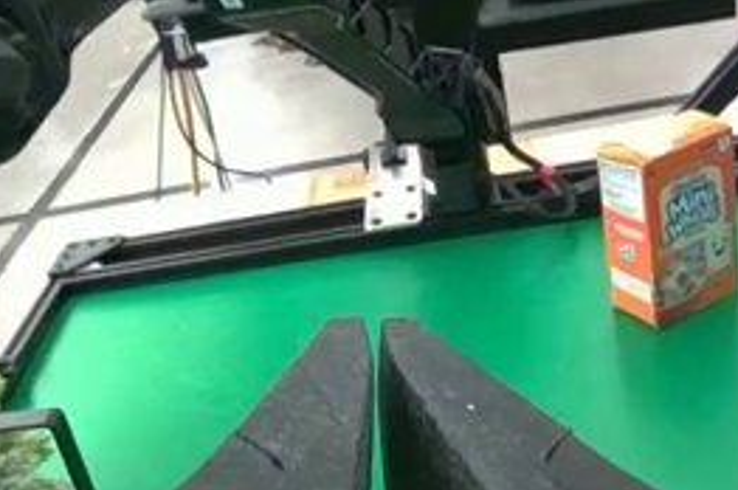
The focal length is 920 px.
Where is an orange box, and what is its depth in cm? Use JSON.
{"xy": [666, 170], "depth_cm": 55.8}
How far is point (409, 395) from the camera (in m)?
0.086
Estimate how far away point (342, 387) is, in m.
0.084
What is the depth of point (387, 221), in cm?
78.2
